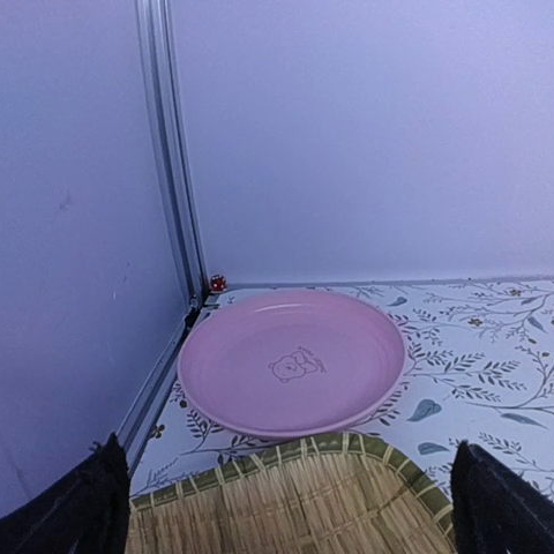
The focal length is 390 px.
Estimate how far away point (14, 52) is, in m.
0.20
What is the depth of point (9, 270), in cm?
22.2
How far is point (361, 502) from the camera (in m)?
0.21
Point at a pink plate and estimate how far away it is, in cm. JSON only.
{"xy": [290, 364], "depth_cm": 35.1}
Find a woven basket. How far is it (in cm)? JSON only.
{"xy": [346, 493], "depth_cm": 21.3}
